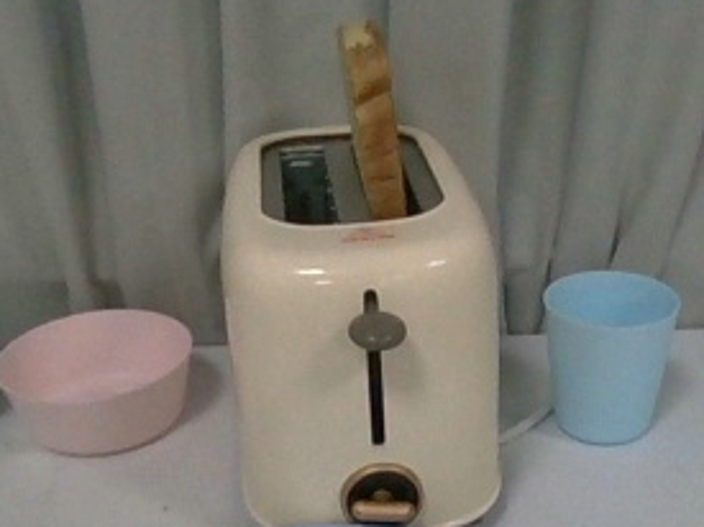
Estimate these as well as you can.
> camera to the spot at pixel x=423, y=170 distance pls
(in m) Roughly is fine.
About 0.56 m.
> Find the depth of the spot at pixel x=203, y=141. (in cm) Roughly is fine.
About 65 cm.
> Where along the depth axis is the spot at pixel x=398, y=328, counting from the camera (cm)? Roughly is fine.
About 44 cm.
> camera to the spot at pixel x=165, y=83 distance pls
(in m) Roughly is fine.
About 0.62 m.
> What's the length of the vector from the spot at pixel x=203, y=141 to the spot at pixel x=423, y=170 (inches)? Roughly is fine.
About 6 in.
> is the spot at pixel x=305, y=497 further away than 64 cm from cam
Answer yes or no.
No.
